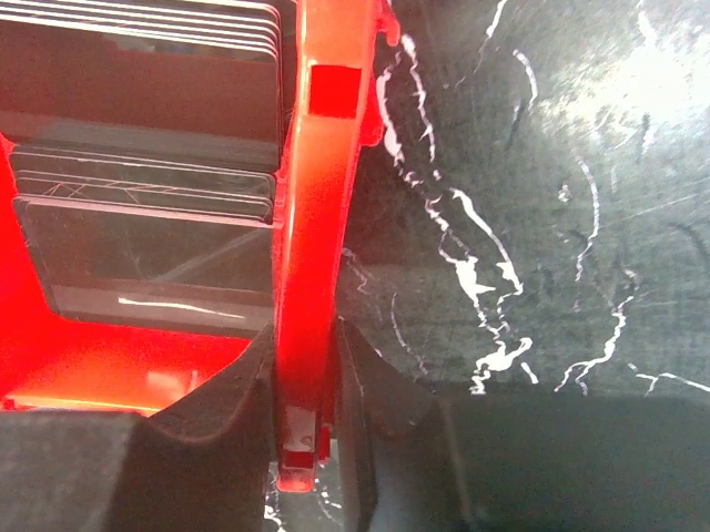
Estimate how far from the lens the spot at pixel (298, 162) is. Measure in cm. 9.1 cm
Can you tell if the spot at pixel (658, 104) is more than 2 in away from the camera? yep
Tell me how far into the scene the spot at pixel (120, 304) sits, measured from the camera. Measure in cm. 17.7 cm
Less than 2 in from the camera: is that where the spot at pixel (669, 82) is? nope
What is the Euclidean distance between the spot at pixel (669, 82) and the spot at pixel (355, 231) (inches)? 3.7 in
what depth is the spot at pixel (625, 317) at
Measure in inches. 6.4 in
